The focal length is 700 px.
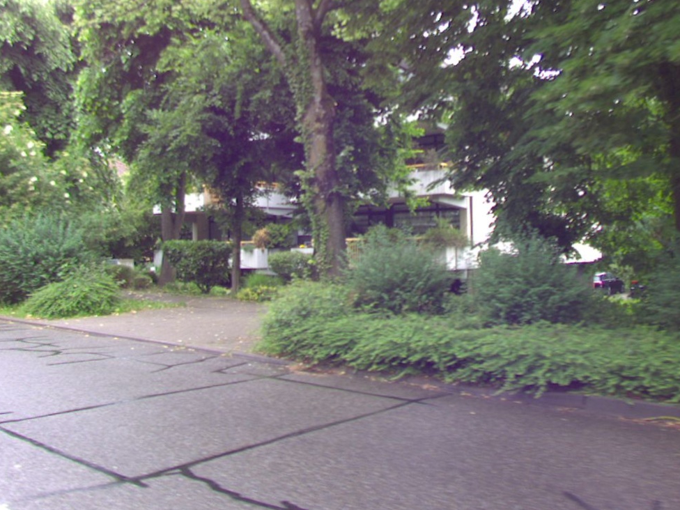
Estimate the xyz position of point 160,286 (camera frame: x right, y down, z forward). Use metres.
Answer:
(-5.62, 0.95, 21.74)

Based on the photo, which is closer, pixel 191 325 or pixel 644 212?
pixel 191 325

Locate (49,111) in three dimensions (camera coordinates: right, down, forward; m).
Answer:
(-10.47, -5.05, 24.76)

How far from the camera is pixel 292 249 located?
33.5 metres

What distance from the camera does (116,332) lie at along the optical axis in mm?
12197

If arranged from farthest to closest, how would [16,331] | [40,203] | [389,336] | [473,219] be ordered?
1. [473,219]
2. [40,203]
3. [16,331]
4. [389,336]

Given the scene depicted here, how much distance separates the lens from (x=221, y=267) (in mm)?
19491

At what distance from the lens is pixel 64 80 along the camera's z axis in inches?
1012

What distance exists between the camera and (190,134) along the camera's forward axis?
16.5 metres

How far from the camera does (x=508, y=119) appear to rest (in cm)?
1330

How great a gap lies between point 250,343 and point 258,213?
27.5 feet

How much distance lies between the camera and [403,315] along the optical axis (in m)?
9.30

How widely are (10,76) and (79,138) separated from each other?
5778 mm

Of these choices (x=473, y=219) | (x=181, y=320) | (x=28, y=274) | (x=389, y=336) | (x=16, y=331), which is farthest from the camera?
(x=473, y=219)

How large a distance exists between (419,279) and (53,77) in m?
21.2

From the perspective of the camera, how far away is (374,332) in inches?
333

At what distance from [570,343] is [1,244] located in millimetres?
13523

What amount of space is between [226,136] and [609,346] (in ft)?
41.8

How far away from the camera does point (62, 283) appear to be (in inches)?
629

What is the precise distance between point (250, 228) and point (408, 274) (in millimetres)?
10385

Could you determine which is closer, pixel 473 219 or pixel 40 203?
pixel 40 203

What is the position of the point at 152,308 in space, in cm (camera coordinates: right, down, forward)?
(-439, 121, 1624)

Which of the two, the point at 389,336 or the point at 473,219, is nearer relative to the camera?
the point at 389,336
